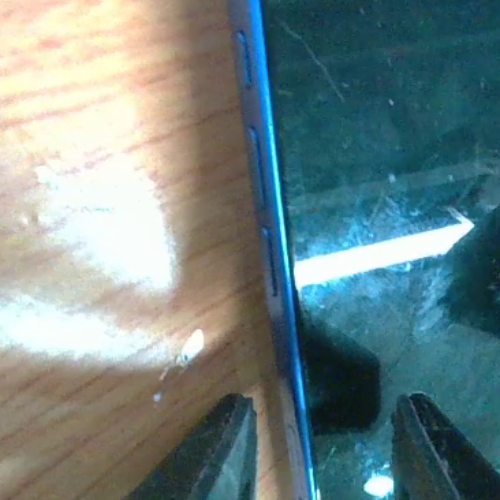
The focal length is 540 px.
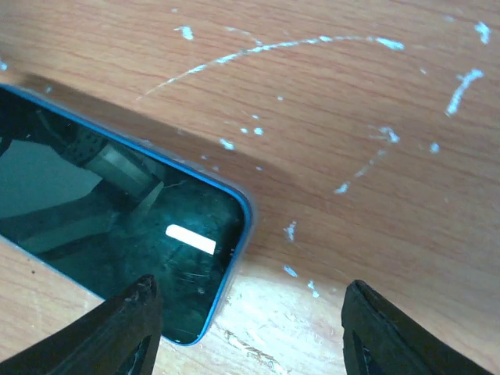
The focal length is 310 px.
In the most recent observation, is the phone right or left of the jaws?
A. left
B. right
A. left
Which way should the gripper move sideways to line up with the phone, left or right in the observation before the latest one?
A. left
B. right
B. right
